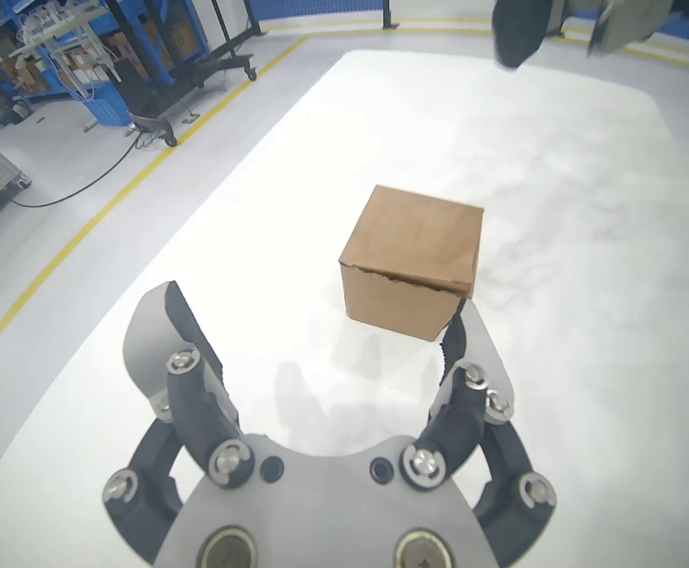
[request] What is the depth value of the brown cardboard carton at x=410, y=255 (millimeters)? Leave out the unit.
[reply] 160
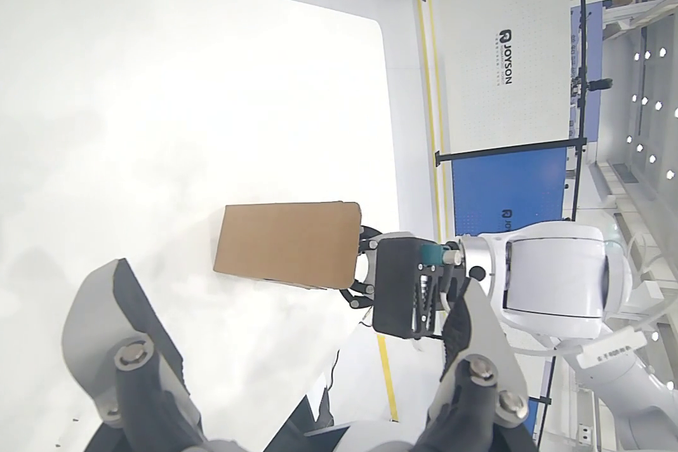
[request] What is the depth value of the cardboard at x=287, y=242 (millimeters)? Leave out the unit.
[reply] 299
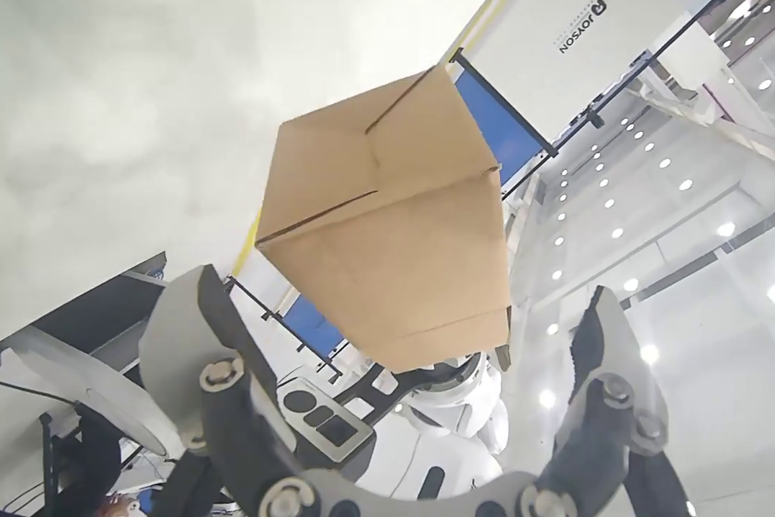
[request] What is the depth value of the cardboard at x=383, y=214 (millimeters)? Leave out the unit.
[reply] 101
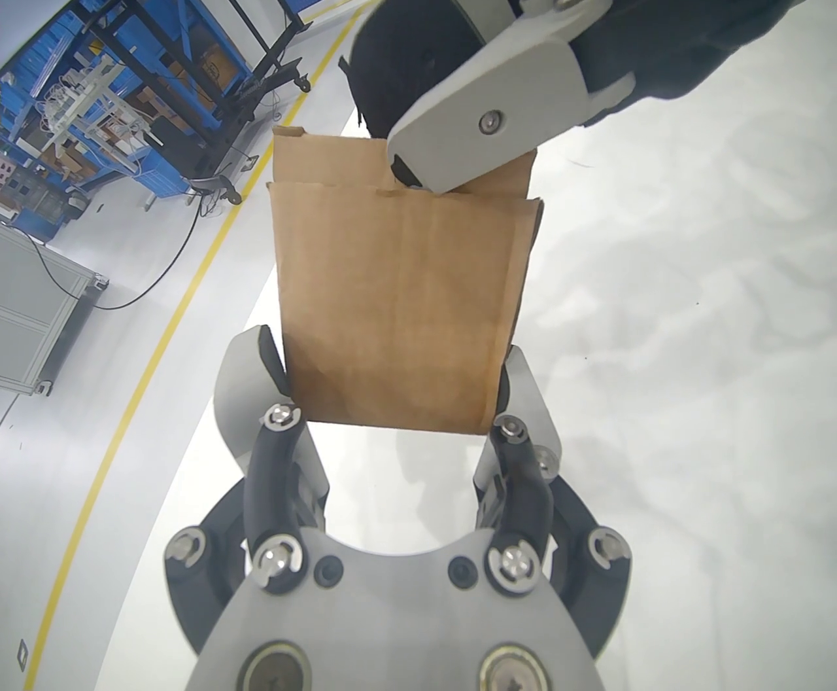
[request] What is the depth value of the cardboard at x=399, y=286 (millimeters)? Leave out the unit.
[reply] 102
